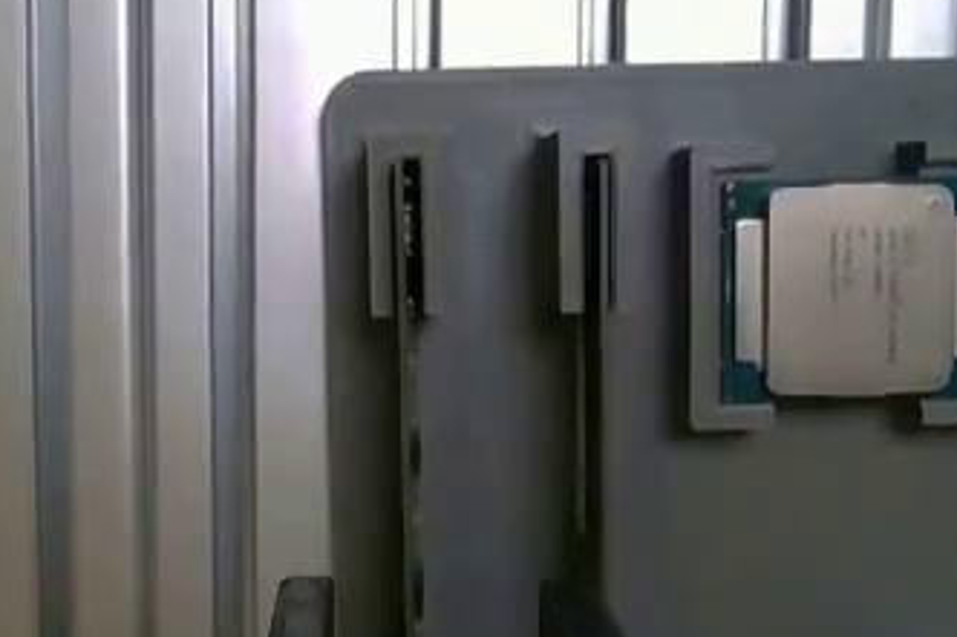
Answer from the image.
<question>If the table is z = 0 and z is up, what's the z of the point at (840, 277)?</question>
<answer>It's 0.9 inches up.</answer>
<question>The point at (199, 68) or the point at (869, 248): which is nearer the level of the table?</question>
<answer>It's the point at (199, 68).</answer>
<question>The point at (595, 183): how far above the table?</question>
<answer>It's 1.2 inches up.</answer>
